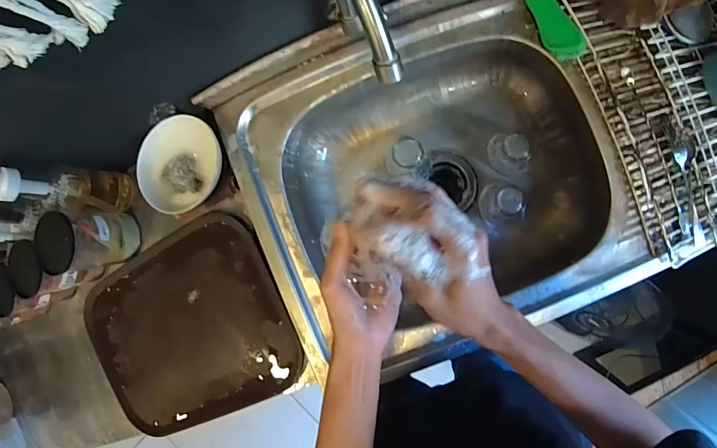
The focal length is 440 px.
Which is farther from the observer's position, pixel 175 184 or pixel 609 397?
pixel 175 184

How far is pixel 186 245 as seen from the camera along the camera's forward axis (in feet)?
2.217

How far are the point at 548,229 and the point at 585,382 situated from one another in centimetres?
42.0

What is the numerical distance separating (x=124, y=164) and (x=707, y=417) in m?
1.271

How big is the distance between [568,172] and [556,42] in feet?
0.747

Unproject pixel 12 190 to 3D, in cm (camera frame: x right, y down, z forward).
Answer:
(-45.4, -5.9, 43.5)

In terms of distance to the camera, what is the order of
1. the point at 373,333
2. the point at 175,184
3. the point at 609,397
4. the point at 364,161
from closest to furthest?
the point at 609,397
the point at 373,333
the point at 175,184
the point at 364,161

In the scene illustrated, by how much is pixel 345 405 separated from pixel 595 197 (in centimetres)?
52.2

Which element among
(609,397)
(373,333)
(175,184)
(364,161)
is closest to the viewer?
(609,397)

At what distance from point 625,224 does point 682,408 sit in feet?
1.859

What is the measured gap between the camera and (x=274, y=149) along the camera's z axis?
2.124ft

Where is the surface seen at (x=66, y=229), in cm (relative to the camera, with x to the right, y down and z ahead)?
(-41.5, -0.4, 51.6)

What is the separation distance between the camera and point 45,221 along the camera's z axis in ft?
1.720

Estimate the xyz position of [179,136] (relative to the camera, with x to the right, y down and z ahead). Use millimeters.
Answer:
(-281, -142, 635)

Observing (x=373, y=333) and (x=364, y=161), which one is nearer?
(x=373, y=333)

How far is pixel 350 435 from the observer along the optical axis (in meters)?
0.373

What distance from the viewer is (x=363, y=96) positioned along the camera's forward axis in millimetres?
693

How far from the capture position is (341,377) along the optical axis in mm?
386

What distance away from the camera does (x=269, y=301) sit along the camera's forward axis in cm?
64.3

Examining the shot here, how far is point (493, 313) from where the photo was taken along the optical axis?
1.110 feet

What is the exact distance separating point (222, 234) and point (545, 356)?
514 mm

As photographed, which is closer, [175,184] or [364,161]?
[175,184]

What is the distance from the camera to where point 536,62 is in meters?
0.636
